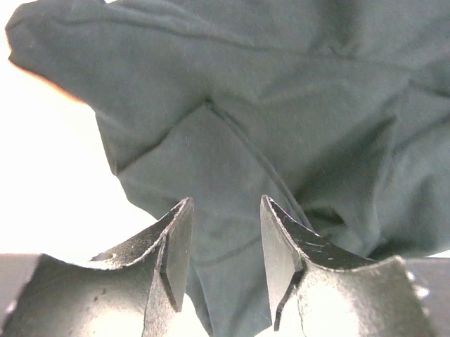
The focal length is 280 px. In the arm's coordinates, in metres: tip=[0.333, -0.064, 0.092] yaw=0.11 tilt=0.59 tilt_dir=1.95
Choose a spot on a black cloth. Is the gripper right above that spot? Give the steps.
Black cloth: at (308, 103)
Spot straight below the gripper: (238, 174)
Gap right in the picture ≈ 0.044 m
Gap up in the picture ≈ 0.050 m
Picture right, in the arm's axes = (cos(yaw), sin(yaw)) = (cos(0.11), sin(0.11)) = (0.994, 0.110)
Picture up, in the arm's axes = (-sin(yaw), cos(yaw)) = (-0.110, 0.994)
Move = gap right × picture right + gap up × picture up = 0.044 × (0.994, 0.110) + 0.050 × (-0.110, 0.994) = (0.038, 0.055) m
Goal = tip + move = (0.333, -0.064) + (0.038, 0.055) = (0.371, -0.009) m
Length of the move = √(0.038² + 0.055²) = 0.067 m
Lined up (within 0.02 m)? 0.067 ≥ 0.02, so no
